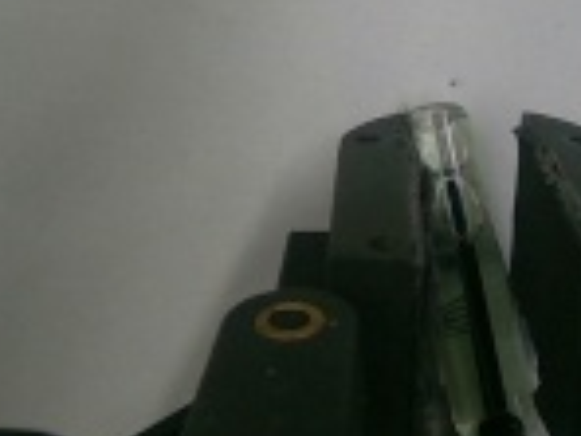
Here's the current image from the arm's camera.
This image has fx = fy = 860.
Which one is less deep in the scene, the point at (367, 5) or the point at (418, 210)?
A: the point at (367, 5) B: the point at (418, 210)
B
How far is the point at (414, 371) from where the picture was taken?
A: 11.4 cm B: 7.9 cm
B
Depth reading at the point at (49, 269)?
A: 7.6 cm B: 11.9 cm C: 18.5 cm
B
